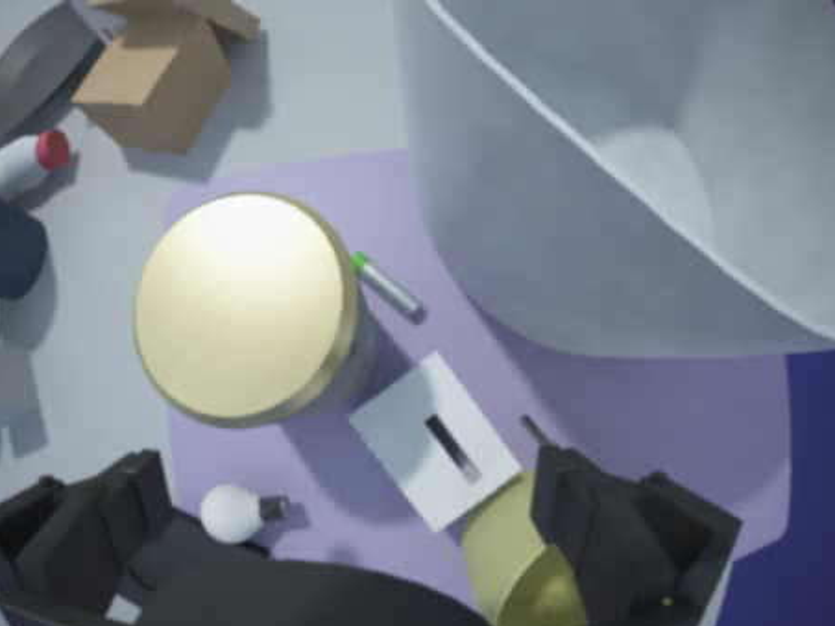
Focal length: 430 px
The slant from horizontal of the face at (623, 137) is 0°.
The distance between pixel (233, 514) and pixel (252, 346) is 0.116 m.
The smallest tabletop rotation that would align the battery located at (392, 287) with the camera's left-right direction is 41°.
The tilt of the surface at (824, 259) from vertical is 4°.
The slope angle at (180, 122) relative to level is 90°.
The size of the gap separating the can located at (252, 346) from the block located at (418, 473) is 0.007 m.
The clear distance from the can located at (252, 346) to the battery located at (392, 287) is 0.008 m.
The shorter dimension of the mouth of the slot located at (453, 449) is 0.007 m.
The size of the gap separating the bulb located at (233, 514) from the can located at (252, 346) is 0.041 m.
